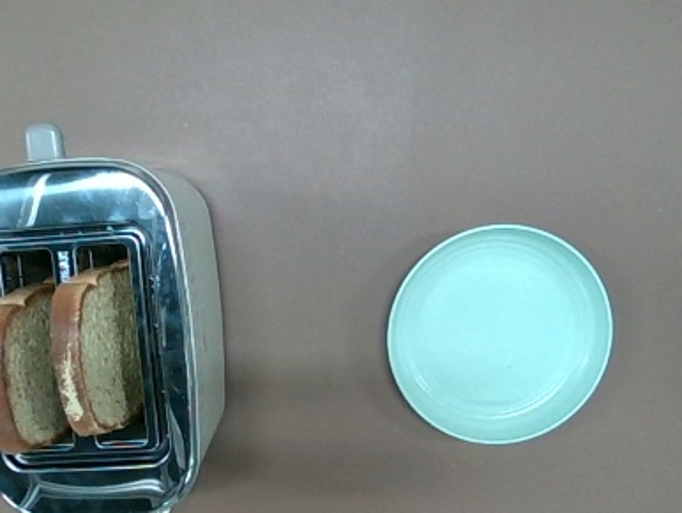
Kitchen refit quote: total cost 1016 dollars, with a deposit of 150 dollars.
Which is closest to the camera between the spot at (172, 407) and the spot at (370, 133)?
Closer: the spot at (172, 407)
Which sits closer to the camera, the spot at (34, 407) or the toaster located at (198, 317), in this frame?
Pretty sure it's the spot at (34, 407).
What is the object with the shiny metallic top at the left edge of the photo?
It is a toaster.
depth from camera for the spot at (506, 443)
62.8 cm or so.
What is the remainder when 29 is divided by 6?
Five
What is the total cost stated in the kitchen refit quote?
1016 dollars
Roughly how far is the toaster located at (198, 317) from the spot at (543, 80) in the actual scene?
Close to 36.2 cm.
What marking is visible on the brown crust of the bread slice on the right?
There is a pale, whitish patch on the crust.
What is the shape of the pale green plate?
The plate is round.
